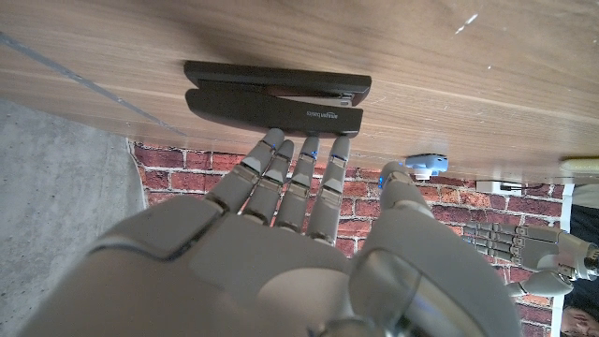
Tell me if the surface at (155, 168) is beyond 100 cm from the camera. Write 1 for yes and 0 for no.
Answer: 0
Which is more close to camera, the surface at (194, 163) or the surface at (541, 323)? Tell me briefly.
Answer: Looks like the surface at (194, 163).
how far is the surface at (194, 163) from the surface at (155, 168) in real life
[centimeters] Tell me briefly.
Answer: Around 13.1 cm, point to point.
